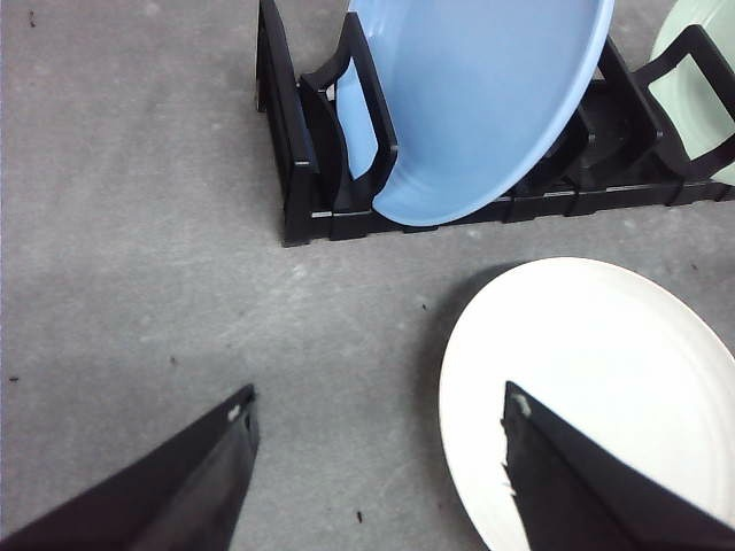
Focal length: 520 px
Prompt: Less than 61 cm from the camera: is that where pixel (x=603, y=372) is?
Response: yes

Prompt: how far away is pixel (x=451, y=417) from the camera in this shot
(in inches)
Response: Roughly 10.9 in from the viewpoint.

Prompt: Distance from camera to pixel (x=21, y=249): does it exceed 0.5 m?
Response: no

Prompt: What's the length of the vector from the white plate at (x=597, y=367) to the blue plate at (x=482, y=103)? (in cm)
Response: Close to 17.8 cm.

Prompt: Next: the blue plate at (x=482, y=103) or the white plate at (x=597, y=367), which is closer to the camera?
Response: Closer: the blue plate

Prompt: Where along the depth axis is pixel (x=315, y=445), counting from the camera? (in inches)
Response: About 10.8 in.

